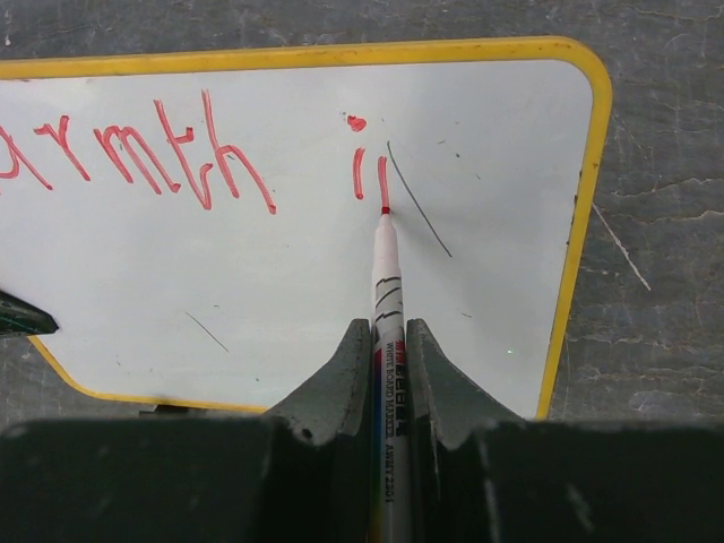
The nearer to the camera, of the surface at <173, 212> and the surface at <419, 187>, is the surface at <419, 187>.
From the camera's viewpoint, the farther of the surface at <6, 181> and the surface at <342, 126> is the surface at <6, 181>.
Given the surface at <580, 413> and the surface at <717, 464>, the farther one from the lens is the surface at <580, 413>.
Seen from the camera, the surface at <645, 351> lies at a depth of 27.9 cm.
